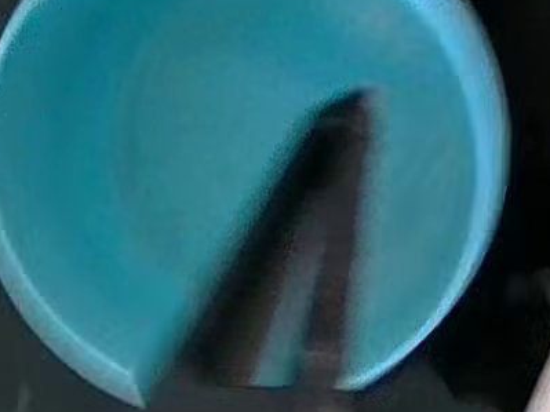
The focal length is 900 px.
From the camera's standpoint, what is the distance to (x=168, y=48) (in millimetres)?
247

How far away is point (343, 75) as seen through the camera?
240mm

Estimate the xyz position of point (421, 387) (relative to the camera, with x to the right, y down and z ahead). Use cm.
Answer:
(4.2, 5.2, 25.6)

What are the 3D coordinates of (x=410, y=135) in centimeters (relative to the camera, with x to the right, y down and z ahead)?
(3.6, -1.9, 23.5)

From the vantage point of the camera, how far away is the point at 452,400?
0.254 meters

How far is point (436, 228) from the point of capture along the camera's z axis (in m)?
0.226

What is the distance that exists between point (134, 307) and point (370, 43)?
0.302 feet

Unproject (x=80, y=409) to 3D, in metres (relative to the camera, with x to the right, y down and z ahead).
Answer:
(-0.054, 0.058, 0.273)

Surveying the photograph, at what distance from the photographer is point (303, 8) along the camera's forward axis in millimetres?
239

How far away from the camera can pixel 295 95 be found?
24.4 cm

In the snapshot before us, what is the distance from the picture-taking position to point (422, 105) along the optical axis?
0.764ft

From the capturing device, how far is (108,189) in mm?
251

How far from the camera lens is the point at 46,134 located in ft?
0.788
